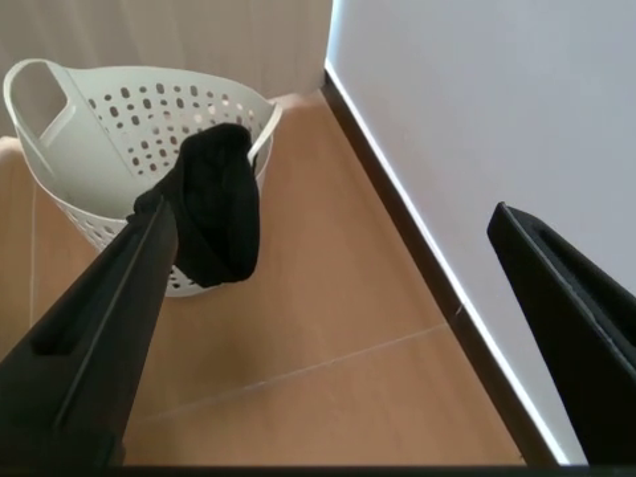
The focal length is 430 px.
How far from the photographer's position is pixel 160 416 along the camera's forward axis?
2.572 ft

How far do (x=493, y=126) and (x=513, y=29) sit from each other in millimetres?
142

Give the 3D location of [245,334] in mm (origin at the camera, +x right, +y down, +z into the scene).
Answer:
(-151, 202, 894)

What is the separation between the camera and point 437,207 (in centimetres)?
90.3

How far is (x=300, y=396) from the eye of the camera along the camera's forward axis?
829 mm

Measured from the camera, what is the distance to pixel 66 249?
3.196ft

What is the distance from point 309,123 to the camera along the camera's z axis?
1299 mm

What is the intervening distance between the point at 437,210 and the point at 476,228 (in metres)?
0.12

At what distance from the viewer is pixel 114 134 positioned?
903 mm

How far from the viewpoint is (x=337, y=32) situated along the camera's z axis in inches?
46.33

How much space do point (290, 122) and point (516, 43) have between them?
30.48 inches

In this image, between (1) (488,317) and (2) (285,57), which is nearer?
(1) (488,317)

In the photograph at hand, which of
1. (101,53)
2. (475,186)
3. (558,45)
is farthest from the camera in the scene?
(101,53)

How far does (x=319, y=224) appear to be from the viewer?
1.08m

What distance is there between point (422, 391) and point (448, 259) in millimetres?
274

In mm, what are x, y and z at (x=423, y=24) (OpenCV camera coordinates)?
(198, -402, 812)

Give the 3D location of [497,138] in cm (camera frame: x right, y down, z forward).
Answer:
(28.6, -15.9, 69.4)

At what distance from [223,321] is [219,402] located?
0.17 m

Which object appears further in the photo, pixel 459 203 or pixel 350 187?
pixel 350 187

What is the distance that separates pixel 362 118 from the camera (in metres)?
1.16

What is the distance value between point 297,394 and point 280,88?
2.893 feet

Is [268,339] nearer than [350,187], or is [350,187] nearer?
[268,339]

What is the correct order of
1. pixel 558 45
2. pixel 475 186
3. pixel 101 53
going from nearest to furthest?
1. pixel 558 45
2. pixel 475 186
3. pixel 101 53
